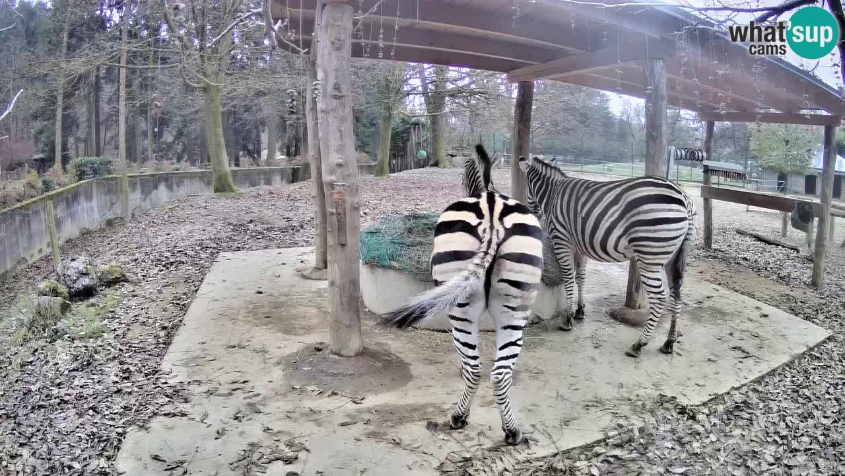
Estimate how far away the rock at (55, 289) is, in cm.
640.6
